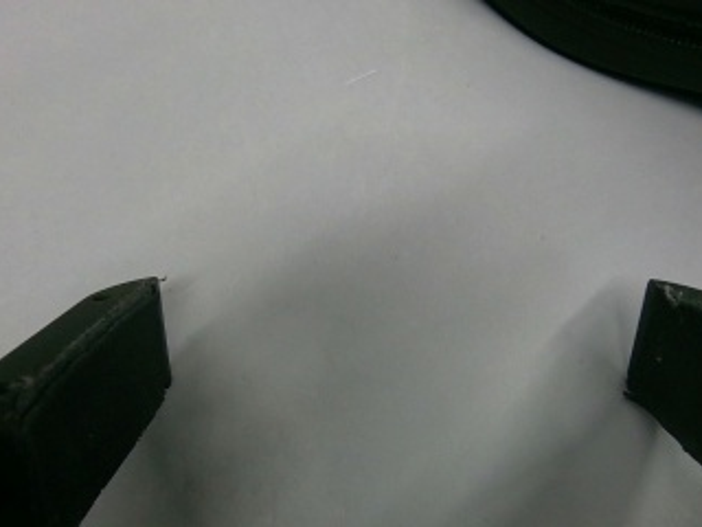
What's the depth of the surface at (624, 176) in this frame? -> 12.2 centimetres
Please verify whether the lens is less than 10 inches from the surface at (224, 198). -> Yes
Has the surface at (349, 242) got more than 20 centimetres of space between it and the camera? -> No
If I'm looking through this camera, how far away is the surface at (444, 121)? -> 13.0 centimetres
